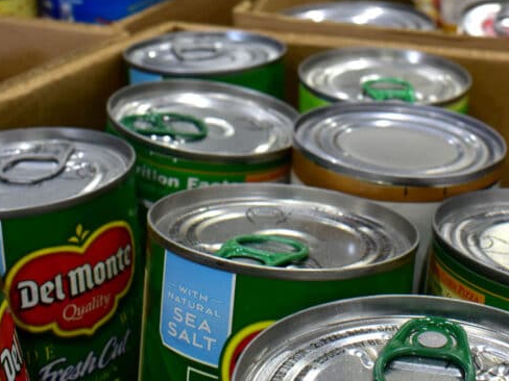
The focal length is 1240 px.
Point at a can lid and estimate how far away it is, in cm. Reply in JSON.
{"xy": [283, 231], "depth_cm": 36.1}
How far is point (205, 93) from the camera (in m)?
0.456
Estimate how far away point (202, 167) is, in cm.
39.3
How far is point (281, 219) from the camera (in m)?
0.367
